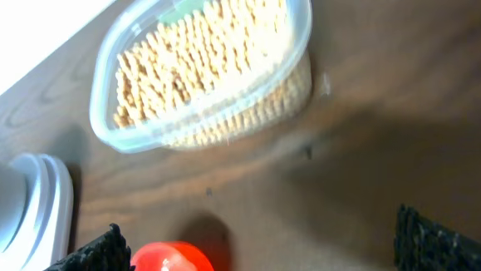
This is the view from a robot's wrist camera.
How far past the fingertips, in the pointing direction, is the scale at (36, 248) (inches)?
4.9in

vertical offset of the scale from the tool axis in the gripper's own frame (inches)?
down by 5.0in

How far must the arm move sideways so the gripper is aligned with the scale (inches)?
left by 8.3in

